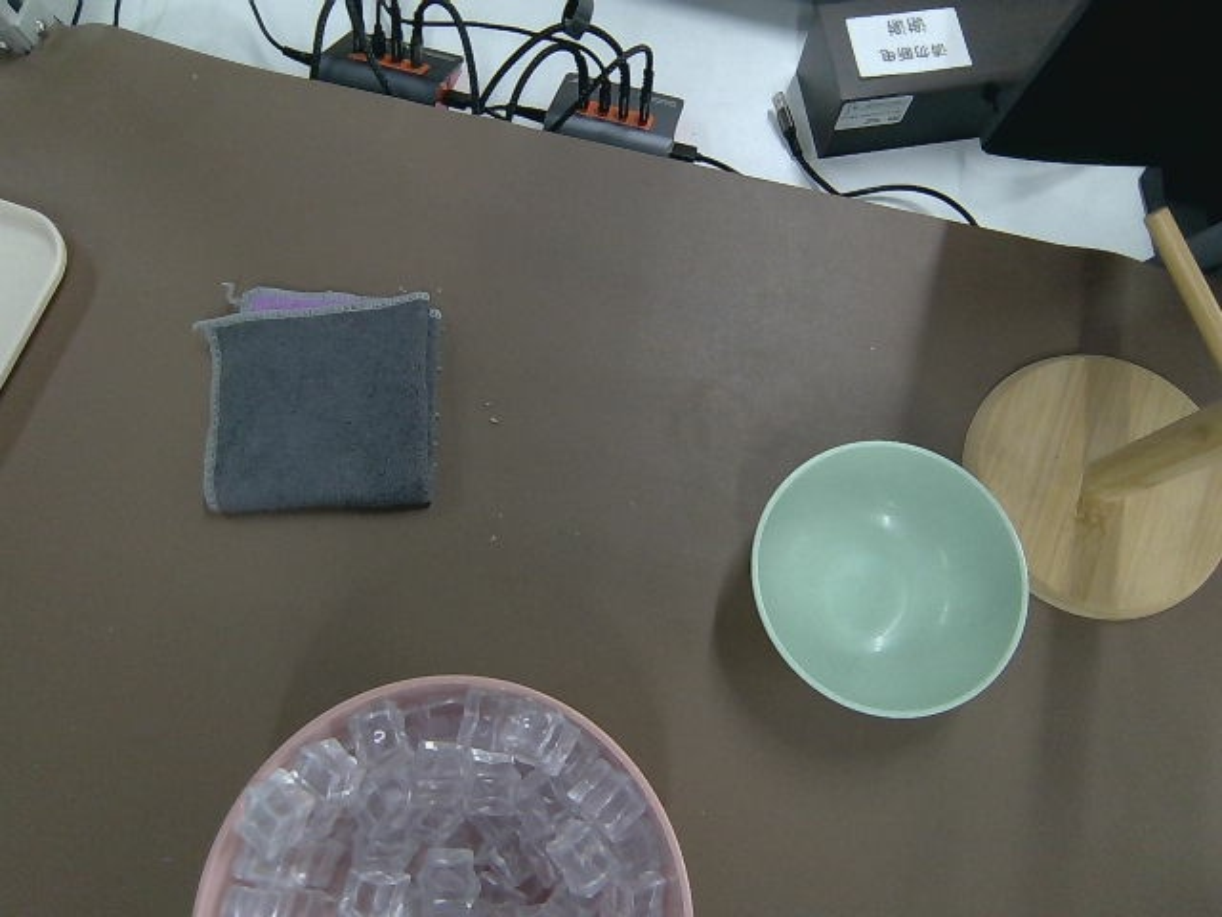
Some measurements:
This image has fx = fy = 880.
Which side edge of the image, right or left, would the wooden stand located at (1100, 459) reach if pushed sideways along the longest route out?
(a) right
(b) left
b
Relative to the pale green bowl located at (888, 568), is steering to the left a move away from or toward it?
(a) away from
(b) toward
a
